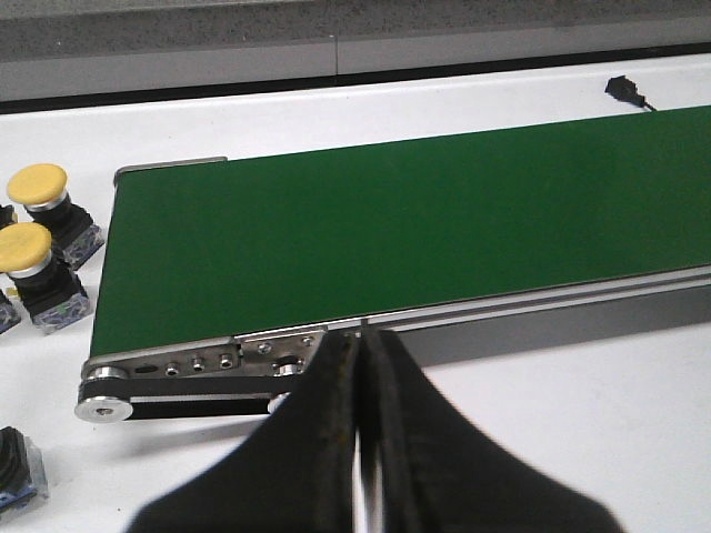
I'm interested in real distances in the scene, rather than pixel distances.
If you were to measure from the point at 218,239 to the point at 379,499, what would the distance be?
0.277 m

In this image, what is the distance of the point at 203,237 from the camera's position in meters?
0.350

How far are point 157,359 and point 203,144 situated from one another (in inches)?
10.83

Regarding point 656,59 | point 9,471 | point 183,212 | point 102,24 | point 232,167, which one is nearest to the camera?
point 9,471

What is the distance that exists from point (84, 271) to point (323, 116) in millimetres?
264

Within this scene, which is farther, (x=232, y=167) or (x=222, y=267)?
(x=232, y=167)

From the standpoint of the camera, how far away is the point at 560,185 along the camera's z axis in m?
0.381

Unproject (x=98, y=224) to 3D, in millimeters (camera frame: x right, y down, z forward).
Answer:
(-212, -14, 451)

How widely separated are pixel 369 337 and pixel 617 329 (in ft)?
1.065

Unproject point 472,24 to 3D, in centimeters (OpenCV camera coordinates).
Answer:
(11.7, -21.8, 55.1)

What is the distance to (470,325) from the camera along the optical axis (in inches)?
14.86

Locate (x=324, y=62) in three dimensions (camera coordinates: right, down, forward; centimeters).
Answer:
(-3.3, -18.7, 57.1)

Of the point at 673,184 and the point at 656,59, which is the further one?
the point at 656,59

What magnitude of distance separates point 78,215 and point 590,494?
1.274 ft

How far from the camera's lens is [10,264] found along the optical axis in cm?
32.9

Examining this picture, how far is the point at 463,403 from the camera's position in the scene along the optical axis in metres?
0.352

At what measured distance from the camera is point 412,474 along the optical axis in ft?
0.218

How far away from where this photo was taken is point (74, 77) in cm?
54.0

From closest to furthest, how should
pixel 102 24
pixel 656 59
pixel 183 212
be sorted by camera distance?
1. pixel 183 212
2. pixel 102 24
3. pixel 656 59

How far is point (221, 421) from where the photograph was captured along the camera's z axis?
342 mm

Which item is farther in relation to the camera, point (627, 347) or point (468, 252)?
point (627, 347)

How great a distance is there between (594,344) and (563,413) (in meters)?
0.059

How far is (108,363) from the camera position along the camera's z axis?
290mm
